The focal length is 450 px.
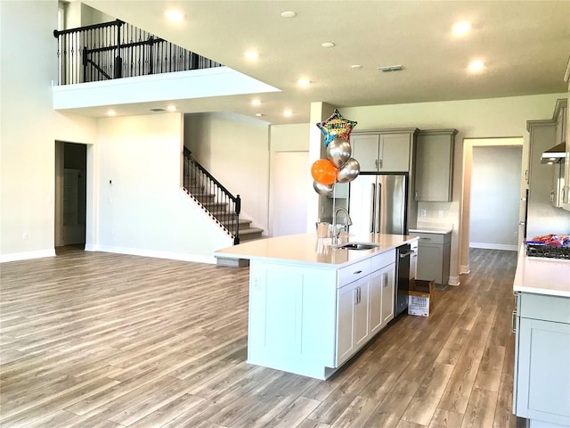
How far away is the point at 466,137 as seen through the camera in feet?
22.7

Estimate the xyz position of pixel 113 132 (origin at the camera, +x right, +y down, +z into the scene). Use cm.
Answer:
(-377, -179, 991)

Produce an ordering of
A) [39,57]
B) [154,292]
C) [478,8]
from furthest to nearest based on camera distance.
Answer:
[39,57], [154,292], [478,8]

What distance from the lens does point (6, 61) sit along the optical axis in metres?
8.41

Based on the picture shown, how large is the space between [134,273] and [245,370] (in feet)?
15.0

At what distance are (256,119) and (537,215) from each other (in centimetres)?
619

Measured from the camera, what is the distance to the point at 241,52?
4.69 metres

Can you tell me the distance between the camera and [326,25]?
12.7 feet

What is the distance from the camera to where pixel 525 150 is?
6.69m

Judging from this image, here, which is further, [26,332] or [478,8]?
[26,332]

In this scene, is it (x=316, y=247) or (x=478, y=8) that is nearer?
(x=478, y=8)

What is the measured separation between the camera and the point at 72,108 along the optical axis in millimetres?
8930

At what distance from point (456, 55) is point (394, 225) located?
2921mm

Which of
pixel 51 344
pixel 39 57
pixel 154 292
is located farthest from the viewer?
pixel 39 57

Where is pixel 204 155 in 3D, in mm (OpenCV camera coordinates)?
(-1882, -1362, 10539)

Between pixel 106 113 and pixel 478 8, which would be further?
pixel 106 113

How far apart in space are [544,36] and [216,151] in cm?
749

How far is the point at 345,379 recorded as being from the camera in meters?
3.51

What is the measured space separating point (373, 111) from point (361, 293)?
4394 millimetres

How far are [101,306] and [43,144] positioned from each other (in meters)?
5.07

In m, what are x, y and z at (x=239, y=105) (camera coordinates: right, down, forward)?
(-0.78, -1.83, 7.64)

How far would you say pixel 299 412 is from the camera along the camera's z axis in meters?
2.96

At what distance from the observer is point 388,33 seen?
13.2 feet
